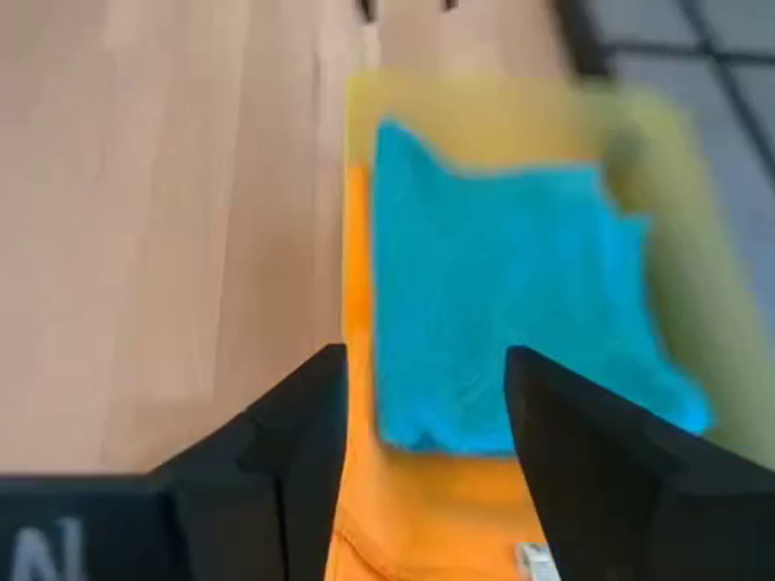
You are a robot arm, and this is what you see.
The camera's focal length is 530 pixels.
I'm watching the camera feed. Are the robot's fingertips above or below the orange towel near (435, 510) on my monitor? above
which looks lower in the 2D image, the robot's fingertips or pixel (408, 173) the robot's fingertips
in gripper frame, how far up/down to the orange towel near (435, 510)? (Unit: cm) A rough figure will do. 8 cm down
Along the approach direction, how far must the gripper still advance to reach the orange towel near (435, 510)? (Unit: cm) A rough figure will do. 4 cm
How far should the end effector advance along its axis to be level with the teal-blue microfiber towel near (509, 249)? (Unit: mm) 144 mm
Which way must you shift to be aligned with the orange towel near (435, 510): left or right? right
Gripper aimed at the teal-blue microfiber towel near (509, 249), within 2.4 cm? no
